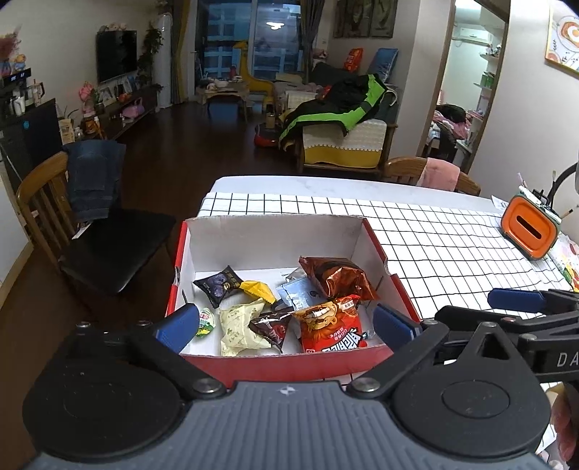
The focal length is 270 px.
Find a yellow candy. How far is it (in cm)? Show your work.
Pixel: (258, 290)
Opposite edges: (241, 283), (275, 297)
Size in the image = sqrt((275 - 241)**2 + (297 - 283)**2) = 37 px
Real size ~ 4.9 cm
Depth = focal length * real size / size in the image = 270 * 4.9 / 37 = 35.8 cm
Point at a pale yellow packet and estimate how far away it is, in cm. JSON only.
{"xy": [242, 327], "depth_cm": 31.4}
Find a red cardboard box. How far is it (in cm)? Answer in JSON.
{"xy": [286, 365], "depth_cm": 24.9}
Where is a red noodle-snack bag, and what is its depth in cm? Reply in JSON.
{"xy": [331, 327], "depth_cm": 30.9}
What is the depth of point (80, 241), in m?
0.848
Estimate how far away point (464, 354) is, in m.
0.065
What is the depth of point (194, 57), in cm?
361.6
